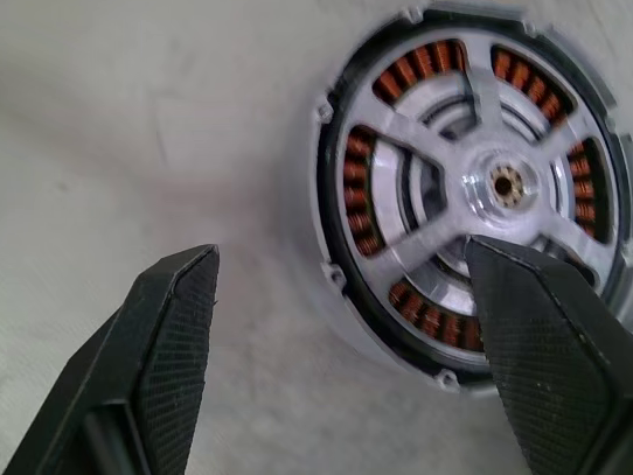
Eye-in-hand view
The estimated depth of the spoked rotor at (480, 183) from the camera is 11.6 centimeters.
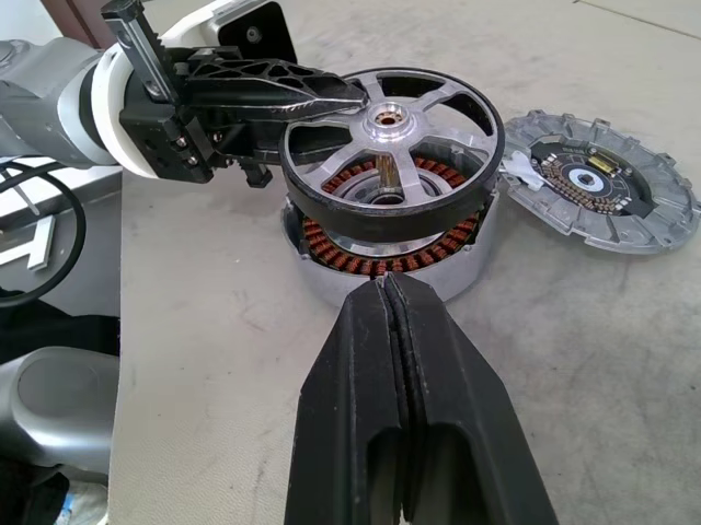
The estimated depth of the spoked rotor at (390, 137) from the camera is 15.3 centimeters.
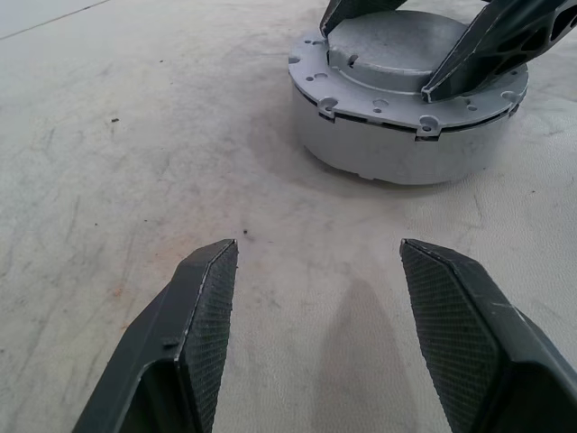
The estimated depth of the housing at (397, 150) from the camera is 11.1 centimeters.
